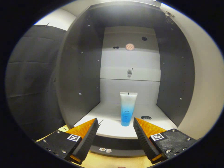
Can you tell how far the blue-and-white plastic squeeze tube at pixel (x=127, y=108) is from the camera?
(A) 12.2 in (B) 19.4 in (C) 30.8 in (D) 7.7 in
(D)
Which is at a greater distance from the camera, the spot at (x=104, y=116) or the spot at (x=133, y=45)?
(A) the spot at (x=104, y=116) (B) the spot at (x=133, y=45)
(B)
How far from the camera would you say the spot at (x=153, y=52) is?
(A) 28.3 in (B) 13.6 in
(B)
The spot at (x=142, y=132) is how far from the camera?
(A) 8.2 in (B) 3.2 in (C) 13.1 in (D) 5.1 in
(B)
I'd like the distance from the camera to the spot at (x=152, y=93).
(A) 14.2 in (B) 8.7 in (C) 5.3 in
(A)
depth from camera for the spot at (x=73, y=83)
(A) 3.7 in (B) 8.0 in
(B)
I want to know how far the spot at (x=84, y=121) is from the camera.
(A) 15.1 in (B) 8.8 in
(B)
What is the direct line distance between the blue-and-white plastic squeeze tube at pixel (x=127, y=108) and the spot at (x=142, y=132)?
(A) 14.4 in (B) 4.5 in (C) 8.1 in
(B)
